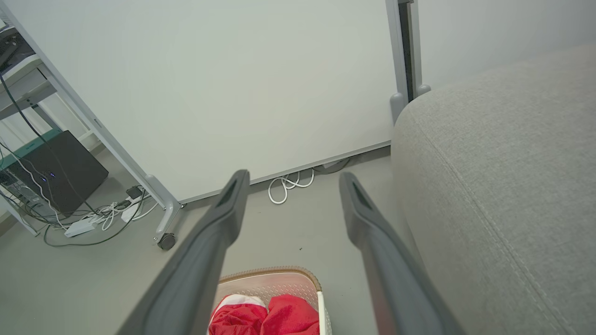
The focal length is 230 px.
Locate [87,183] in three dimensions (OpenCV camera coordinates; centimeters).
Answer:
(-156.7, 13.8, 164.9)

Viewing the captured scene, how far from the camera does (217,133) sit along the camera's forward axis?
777 mm

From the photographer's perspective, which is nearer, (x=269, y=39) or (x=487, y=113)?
(x=487, y=113)

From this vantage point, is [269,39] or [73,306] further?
[73,306]

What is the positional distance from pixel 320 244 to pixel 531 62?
0.60m

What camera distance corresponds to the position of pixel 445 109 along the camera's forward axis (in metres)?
0.36

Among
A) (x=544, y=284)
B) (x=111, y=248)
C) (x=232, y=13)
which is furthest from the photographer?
(x=111, y=248)

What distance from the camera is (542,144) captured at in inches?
8.90

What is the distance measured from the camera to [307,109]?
72.4 centimetres

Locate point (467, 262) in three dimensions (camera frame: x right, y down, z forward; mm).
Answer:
(175, 100, 227)

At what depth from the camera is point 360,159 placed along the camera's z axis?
0.89m

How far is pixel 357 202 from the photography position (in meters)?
0.08

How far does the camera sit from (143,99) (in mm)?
708

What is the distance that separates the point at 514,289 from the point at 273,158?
72.4 cm

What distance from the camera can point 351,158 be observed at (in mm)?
915

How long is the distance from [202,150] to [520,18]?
1.02 meters

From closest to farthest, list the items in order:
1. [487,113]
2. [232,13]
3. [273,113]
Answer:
[487,113] → [232,13] → [273,113]

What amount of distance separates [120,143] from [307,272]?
2.638 ft

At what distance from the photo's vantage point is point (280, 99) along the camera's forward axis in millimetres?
706

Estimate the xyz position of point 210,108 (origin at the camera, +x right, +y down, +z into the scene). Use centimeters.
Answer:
(-27.4, -18.3, 72.4)

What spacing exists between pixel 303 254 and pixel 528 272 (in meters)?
0.53

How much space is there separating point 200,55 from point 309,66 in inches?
12.11

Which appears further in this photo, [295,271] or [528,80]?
[295,271]
